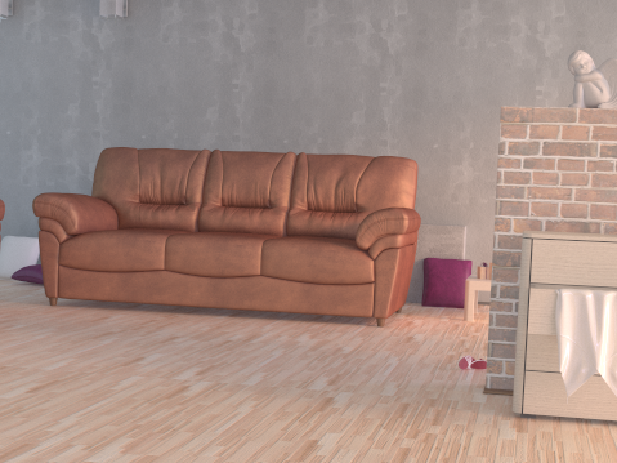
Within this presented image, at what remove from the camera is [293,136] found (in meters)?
8.07

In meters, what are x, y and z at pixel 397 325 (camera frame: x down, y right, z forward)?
(0.52, 0.49, 6.35)

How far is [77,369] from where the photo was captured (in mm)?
4383

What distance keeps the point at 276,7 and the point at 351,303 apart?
8.89ft

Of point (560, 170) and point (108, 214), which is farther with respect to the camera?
point (108, 214)

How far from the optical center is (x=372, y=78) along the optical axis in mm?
7949

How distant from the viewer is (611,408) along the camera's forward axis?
3694 mm

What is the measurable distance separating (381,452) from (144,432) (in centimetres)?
69

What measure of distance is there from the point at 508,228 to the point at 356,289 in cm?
213

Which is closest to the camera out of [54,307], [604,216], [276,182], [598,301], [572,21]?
[598,301]

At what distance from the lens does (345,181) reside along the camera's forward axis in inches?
274

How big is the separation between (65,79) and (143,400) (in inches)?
198

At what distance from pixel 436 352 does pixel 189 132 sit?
11.5 feet

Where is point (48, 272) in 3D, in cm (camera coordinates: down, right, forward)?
(24, -151, 659)

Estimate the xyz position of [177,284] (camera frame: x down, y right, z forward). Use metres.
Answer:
(0.30, -0.74, 6.44)

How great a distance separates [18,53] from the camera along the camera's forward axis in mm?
8451

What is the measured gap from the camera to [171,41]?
324 inches

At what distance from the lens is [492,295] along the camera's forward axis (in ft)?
13.8

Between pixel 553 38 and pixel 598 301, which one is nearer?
pixel 598 301

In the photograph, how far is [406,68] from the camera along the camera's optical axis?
7.90 m

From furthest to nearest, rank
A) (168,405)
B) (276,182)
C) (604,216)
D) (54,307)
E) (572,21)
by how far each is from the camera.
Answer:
(572,21), (276,182), (54,307), (604,216), (168,405)

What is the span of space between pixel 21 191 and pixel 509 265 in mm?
5166

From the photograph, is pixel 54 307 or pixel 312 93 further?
pixel 312 93
